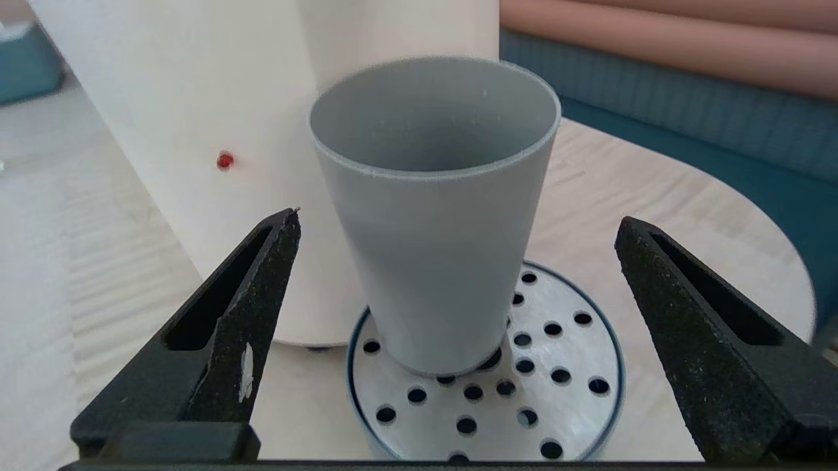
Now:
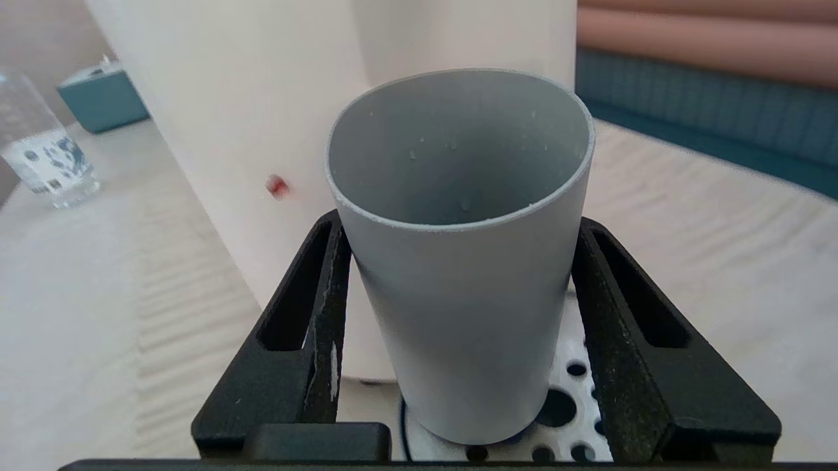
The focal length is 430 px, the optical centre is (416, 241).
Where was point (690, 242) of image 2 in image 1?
[601, 213]
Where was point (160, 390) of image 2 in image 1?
[99, 371]
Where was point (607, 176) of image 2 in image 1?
hidden
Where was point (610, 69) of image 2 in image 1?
[540, 53]
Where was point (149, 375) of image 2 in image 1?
[86, 358]
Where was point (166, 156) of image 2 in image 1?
[84, 134]
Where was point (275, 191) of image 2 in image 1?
[224, 165]
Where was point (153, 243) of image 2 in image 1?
[78, 225]
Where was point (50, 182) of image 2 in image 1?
out of view
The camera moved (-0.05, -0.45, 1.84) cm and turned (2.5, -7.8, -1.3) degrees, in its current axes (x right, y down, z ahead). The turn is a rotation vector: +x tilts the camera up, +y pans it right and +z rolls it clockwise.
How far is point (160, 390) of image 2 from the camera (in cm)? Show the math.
Same point in image 1: (99, 371)
Lens distortion: small
Corrected for the turn = (99, 371) rotated by (-2.5, 7.8, 1.3) degrees = (175, 374)
Shift in y = 374 - 390 = -16 px
Pixels from centre = 374 - 241 = 133 px
Depth = (focal length × move down - pixels from centre × move ahead) / shift = (430 × (-0.45) - 133 × 1.84) / (-16) = (-193.5 - 244.72) / (-16) = -438.22 / (-16) = 27.4 cm
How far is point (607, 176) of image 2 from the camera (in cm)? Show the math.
Same point in image 1: hidden, so can't triangulate
Estimated depth ≈ 37.5 cm
